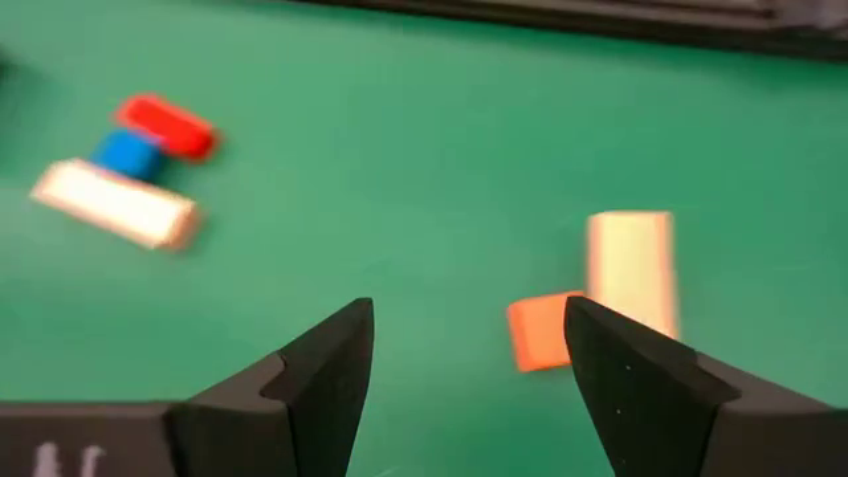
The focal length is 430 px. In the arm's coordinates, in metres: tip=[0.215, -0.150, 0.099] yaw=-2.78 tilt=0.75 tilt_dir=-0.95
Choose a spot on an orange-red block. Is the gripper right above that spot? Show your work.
Orange-red block: at (542, 330)
Where the gripper would land: (499, 353)
Gap right in the picture ≈ 0.021 m
Gap up in the picture ≈ 0.008 m
Picture right, in the arm's axes = (cos(yaw), sin(yaw)) = (cos(-2.78), sin(-2.78)) = (-0.935, -0.354)
Picture up, in the arm's axes = (-sin(yaw), cos(yaw)) = (0.354, -0.935)
Move = gap right × picture right + gap up × picture up = 0.021 × (-0.935, -0.354) + 0.008 × (0.354, -0.935) = (-0.017, -0.015) m
New position = tip + move = (0.215, -0.150) + (-0.017, -0.015) = (0.198, -0.165) m
Distance to move = √((-0.017)² + (-0.015)²) = 0.023 m
Lined up (within 0.02 m)? 0.023 ≥ 0.02, so no
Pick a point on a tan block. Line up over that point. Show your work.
Tan block: at (634, 265)
Where the gripper would land: (499, 353)
Gap right in the picture ≈ 0.062 m
Gap up in the picture ≈ 0.033 m
Picture right, in the arm's axes = (cos(yaw), sin(yaw)) = (cos(-2.78), sin(-2.78)) = (-0.935, -0.354)
Picture up, in the arm's axes = (-sin(yaw), cos(yaw)) = (0.354, -0.935)
Move = gap right × picture right + gap up × picture up = 0.062 × (-0.935, -0.354) + 0.033 × (0.354, -0.935) = (-0.046, -0.053) m
New position = tip + move = (0.215, -0.150) + (-0.046, -0.053) = (0.169, -0.203) m
Distance to move = √((-0.046)² + (-0.053)²) = 0.070 m
Already lined up (within 0.02 m)? 0.070 ≥ 0.02, so no
